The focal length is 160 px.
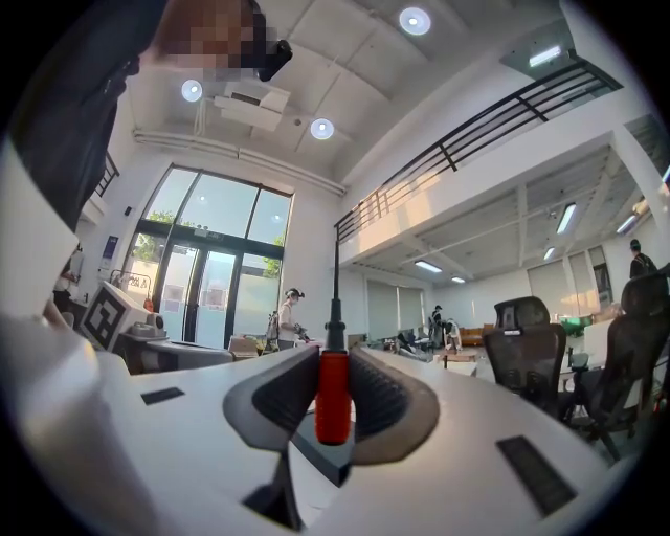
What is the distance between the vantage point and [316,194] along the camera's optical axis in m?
4.469

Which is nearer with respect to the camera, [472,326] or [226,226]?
[226,226]

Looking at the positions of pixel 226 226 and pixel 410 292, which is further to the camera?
pixel 410 292

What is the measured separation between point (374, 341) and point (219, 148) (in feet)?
21.951

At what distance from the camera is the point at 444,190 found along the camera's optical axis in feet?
5.692

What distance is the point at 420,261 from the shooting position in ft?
11.129

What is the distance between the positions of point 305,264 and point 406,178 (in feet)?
9.408

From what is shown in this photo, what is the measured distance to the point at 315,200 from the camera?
440.0 centimetres

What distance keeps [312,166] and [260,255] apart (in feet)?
10.995

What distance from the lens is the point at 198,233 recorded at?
2.755m

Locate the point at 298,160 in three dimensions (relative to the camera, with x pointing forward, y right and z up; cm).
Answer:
(433.5, -120.6, 341.2)

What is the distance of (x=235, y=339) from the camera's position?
2446 millimetres

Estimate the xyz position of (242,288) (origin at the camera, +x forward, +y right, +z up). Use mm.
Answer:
(3117, -2056, -421)

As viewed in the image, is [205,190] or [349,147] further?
[349,147]

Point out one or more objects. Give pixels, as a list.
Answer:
- red-handled screwdriver (333, 394)

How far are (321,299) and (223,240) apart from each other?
8.773ft

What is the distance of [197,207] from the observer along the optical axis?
2862 millimetres

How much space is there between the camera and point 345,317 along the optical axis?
406.7 cm
